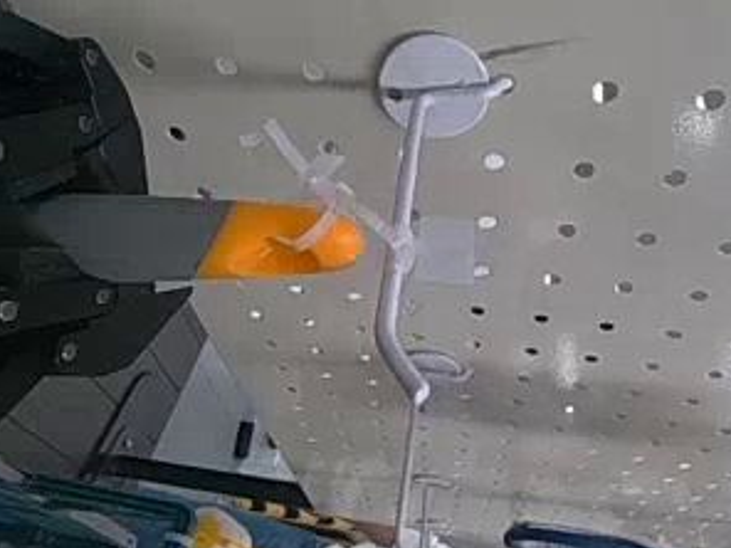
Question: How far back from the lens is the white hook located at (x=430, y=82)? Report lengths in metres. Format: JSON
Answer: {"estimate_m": 0.157}

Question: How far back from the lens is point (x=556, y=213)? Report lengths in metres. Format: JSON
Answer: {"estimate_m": 0.188}

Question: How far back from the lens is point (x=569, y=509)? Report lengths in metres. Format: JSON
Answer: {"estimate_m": 0.438}

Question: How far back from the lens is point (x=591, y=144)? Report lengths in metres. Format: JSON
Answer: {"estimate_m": 0.163}

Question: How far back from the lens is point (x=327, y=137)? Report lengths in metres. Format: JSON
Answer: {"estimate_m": 0.185}

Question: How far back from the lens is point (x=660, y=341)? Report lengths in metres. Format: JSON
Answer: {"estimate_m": 0.231}

